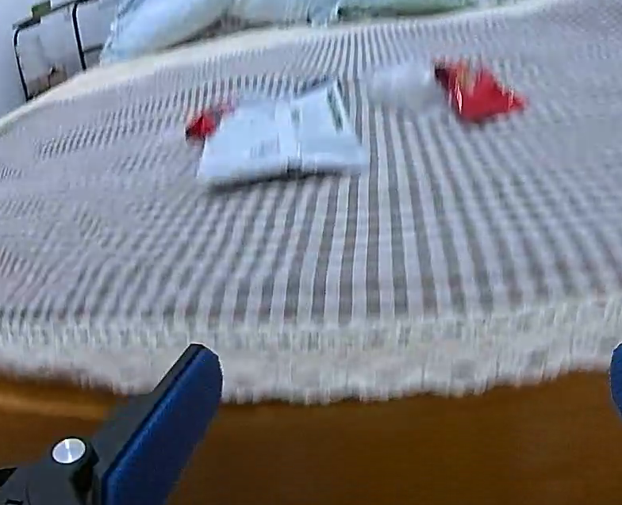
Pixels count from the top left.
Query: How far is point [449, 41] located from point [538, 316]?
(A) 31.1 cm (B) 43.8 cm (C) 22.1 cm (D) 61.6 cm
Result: D
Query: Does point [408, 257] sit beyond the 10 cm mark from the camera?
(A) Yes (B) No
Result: A
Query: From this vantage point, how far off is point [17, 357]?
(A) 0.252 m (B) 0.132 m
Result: A
